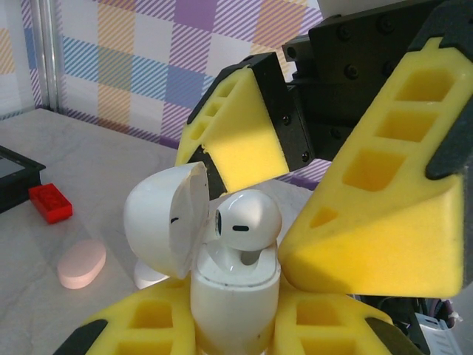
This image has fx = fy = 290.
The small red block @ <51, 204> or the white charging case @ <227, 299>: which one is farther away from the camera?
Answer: The small red block
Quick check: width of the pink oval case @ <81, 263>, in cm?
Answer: 6.1 centimetres
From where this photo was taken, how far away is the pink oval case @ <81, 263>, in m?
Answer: 0.323 metres
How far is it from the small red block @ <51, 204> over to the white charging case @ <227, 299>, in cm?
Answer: 41.4 centimetres
